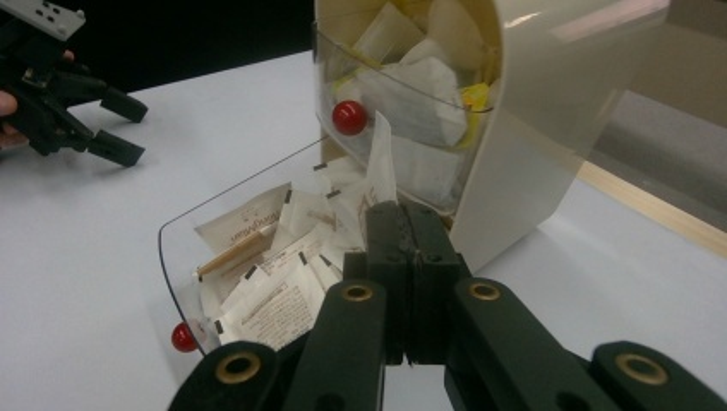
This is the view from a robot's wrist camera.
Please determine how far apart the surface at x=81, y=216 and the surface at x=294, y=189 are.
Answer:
0.193m.
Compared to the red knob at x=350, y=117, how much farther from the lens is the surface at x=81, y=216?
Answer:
0.127m.
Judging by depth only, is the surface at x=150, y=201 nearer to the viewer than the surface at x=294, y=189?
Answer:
No.
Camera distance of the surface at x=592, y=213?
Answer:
0.345m.
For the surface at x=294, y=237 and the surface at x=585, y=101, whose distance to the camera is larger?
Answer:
The surface at x=294, y=237.
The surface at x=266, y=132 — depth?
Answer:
0.407m.
